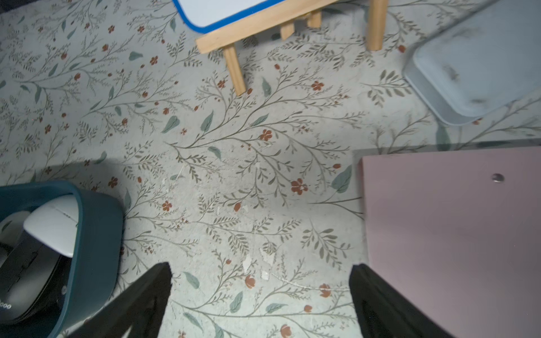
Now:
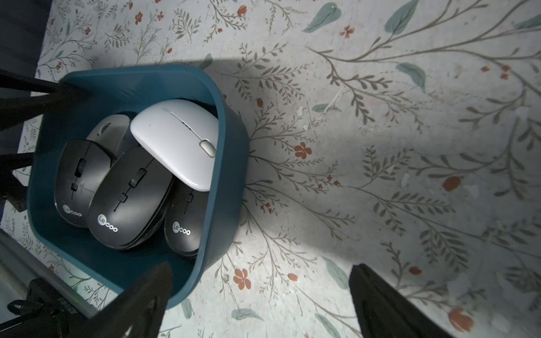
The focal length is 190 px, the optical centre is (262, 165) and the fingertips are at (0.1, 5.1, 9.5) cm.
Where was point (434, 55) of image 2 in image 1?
[222, 141]
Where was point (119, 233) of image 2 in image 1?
[12, 308]
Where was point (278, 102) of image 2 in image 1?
[151, 177]
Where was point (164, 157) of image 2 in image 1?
[48, 241]
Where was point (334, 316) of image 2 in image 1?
[193, 309]
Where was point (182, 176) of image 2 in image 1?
[61, 251]
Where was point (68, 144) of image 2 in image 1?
out of view
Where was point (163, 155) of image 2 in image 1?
[47, 240]
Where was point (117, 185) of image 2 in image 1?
[11, 270]
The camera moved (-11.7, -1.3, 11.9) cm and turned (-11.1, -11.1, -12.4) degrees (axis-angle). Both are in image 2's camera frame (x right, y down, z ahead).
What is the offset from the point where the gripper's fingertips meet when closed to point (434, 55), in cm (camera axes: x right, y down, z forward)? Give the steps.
In image 1: (222, 141)
Lens distortion: small
Without the rotation = (222, 141) rotated by (11.1, 11.1, 12.4) degrees = (269, 99)
Shift in x = 269 - 434 = -165 px
Pixels from centre = 269 - 262 = 7 px
Depth = (focal length * move right - pixels from centre * move ahead) / shift = (190 * (-11.7) - 7 * 11.9) / (-165) = (-2223 - 83.3) / (-165) = -2306.3 / (-165) = 14.0 cm
Right of the camera: about 12.8 cm
Down from the camera: about -7.7 cm
From the fingertips = (right, down, depth) - fingertips = (12.8, -7.7, 14.0) - (0.1, 5.1, 9.5) = (12.7, -12.8, 4.5) cm
Between the fingers? no
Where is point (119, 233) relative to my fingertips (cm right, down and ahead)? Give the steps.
In image 1: (12, 308)
Lens distortion: small, but non-square pixels can throw off triangulation
Depth: about 16.5 cm
Right of the camera: about -12.4 cm
Down from the camera: about 5.5 cm
From the fingertips = (right, down, depth) - fingertips = (-12.4, 5.5, 16.5) - (0.1, 5.1, 9.5) = (-12.5, 0.4, 7.0) cm
Between the fingers? no
